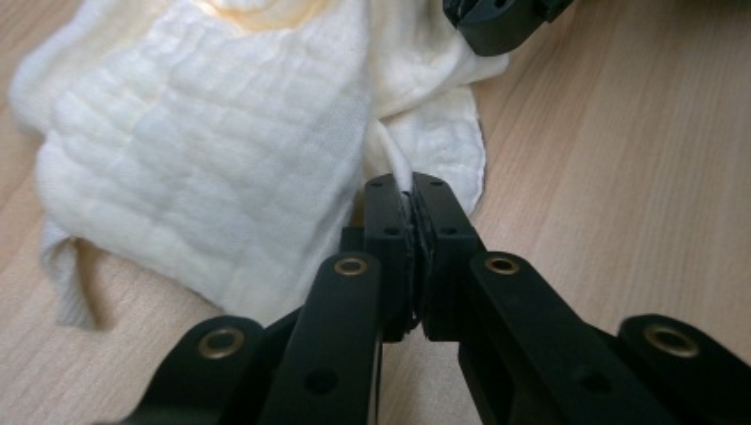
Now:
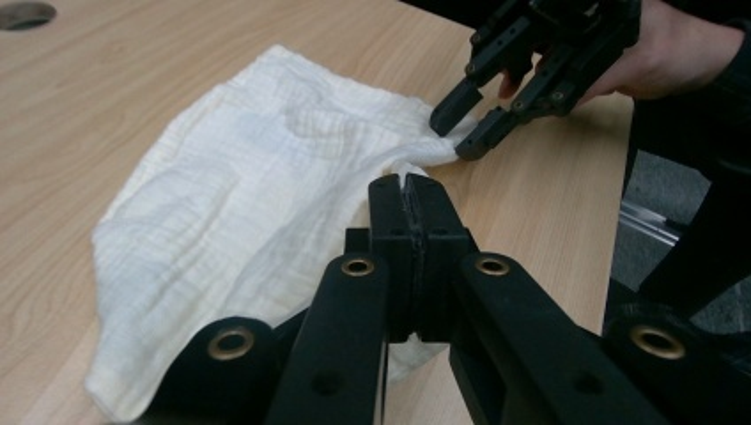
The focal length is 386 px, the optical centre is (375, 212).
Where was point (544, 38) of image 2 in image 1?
out of view
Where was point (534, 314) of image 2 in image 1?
on the gripper
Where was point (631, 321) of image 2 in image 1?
on the gripper
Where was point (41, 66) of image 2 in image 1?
out of view
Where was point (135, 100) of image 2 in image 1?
out of view
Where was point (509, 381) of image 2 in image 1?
on the gripper
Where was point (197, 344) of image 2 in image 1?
on the gripper
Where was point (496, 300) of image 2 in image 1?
on the gripper
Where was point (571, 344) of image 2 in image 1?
on the gripper
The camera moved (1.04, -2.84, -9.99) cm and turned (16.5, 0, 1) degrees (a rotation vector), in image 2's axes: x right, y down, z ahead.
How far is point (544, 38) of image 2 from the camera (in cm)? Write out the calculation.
In image 1: out of view, so can't triangulate
Depth by eye ~ 25.3 cm
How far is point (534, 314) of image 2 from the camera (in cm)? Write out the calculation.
In image 1: it moves with the camera, so can't triangulate
Depth by eye ~ 6.2 cm
